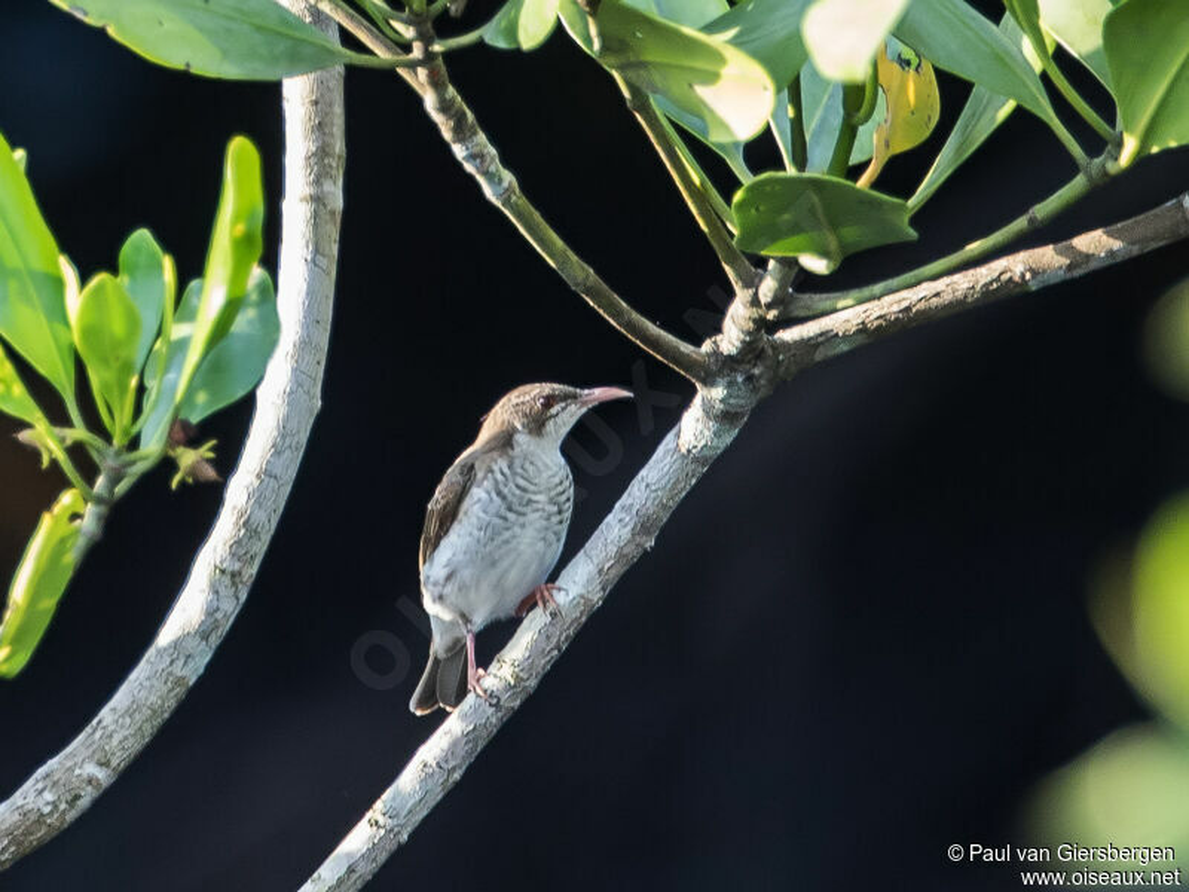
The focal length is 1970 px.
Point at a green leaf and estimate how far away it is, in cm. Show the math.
Pixel: (228, 253)
Edge pixels: (183, 396), (254, 146)
Apparent size = √((254 - 183)² + (396 - 146)²) = 260 px
Real size ≈ 8.3 cm
Depth = focal length × real size / apparent size = 1970 × 8.3 / 260 = 62.9 cm
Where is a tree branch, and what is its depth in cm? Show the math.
Pixel: (688, 186)
Edge pixels: (617, 75), (749, 289)
Apparent size = √((749 - 617)² + (289 - 75)²) = 251 px
Real size ≈ 8.5 cm
Depth = focal length × real size / apparent size = 1970 × 8.5 / 251 = 66.7 cm
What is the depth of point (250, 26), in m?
0.63
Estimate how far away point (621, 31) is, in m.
0.59
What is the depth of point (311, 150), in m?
0.84
